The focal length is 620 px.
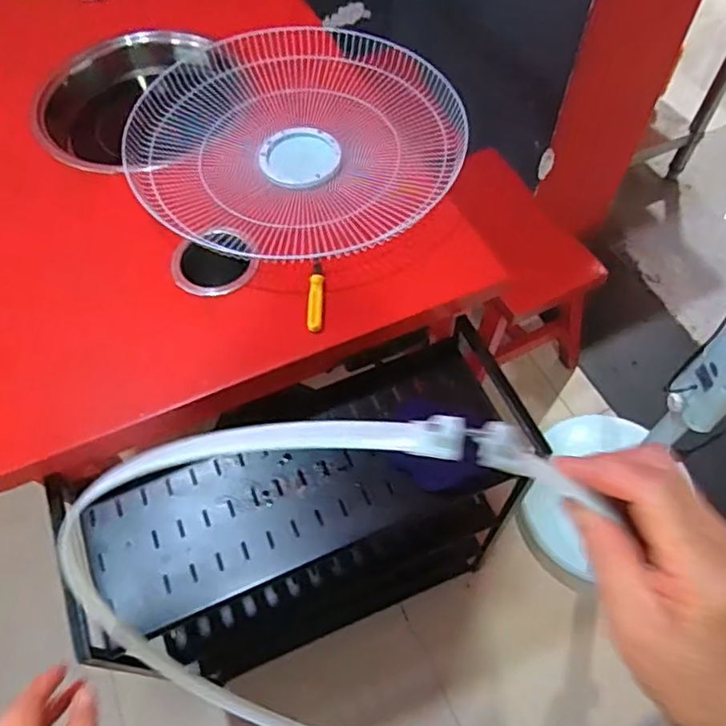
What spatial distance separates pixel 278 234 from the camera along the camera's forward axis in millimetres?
847

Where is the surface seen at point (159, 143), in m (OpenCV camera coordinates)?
(-0.305, -0.330, 0.925)

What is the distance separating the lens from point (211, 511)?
0.778 m

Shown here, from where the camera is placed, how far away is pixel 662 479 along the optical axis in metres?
0.263

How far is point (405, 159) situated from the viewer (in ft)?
2.993

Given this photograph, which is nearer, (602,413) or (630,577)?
(630,577)

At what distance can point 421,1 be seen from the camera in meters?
1.676

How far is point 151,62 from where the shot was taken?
1089 mm

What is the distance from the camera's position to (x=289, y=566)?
750mm

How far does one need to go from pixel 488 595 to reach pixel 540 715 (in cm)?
22.3

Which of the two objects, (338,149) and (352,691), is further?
(352,691)

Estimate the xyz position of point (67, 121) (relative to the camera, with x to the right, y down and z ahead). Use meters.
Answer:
(-0.500, -0.409, 1.043)

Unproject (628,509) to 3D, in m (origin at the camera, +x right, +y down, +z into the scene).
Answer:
(0.116, 0.064, 0.269)

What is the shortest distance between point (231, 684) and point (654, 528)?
1.193 meters

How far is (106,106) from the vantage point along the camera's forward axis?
106.8 cm

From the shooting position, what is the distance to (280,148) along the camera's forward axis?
0.938 meters

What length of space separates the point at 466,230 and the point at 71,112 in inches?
27.94

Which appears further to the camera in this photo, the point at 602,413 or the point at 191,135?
the point at 602,413

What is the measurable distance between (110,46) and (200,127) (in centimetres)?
27.6

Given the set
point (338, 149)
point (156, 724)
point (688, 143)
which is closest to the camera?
point (338, 149)

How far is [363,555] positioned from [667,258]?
121.0 cm

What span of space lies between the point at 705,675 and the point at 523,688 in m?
1.044

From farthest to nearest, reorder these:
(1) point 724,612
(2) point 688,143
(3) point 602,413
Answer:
(2) point 688,143 → (3) point 602,413 → (1) point 724,612
